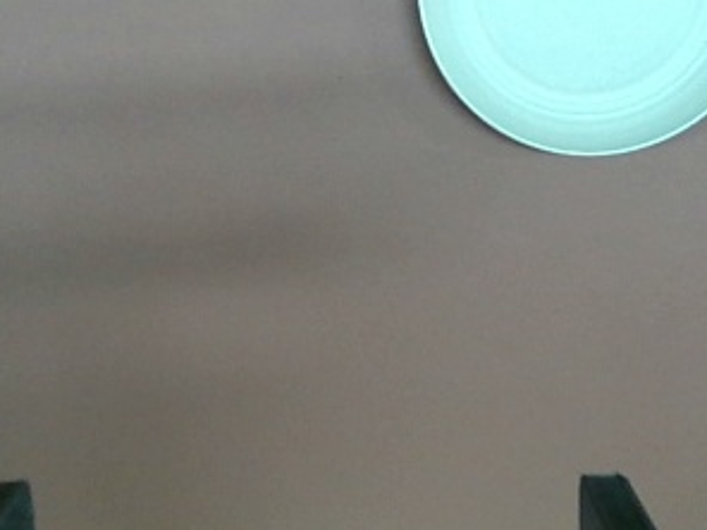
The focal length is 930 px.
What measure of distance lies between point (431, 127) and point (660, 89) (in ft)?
0.501

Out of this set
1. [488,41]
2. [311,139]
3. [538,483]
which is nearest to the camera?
[488,41]

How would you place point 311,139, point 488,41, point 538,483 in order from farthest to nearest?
point 538,483 → point 311,139 → point 488,41

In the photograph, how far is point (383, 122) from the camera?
621 millimetres

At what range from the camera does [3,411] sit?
0.715 meters

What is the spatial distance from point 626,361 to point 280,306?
25.1cm

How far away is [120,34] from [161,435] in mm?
300

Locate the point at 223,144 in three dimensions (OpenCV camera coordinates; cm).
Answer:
(-9.0, -8.4, 63.3)

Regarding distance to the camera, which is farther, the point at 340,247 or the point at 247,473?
the point at 247,473

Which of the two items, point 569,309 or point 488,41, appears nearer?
point 488,41

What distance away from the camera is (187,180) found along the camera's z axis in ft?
2.112

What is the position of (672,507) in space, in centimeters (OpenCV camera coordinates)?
(23.8, 17.9, 70.9)

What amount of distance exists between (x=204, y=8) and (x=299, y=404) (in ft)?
0.966

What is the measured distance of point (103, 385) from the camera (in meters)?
0.702

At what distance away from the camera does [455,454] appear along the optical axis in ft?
2.310

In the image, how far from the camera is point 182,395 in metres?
0.701

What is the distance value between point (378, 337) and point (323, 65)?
0.655ft

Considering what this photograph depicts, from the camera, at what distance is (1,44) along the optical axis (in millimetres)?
619

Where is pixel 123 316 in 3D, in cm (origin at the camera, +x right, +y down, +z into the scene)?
(-16.7, 3.6, 68.2)

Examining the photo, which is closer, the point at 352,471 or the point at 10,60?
the point at 10,60

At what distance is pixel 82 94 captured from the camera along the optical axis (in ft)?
2.058

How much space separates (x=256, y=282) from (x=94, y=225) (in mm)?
122

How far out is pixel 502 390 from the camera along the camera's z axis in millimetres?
684
